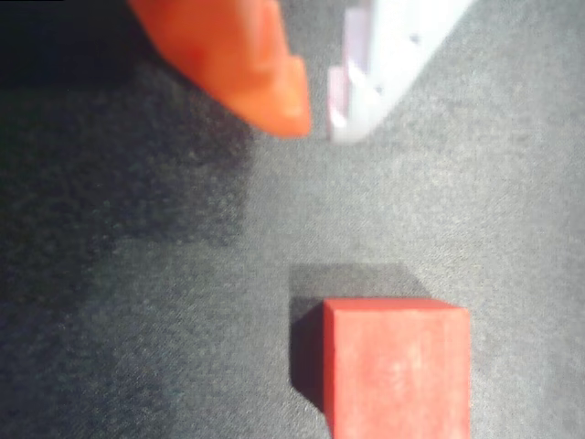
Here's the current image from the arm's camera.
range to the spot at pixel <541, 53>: 10.6cm.
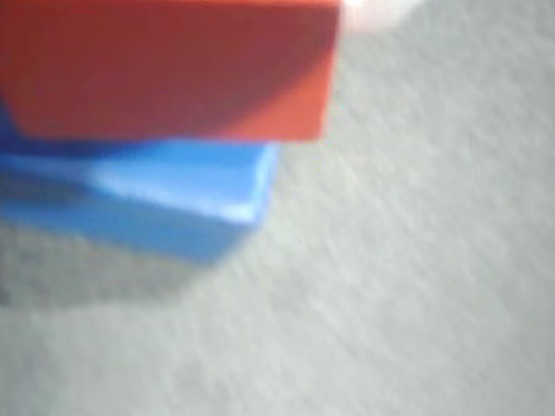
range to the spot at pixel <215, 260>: 11.0cm.
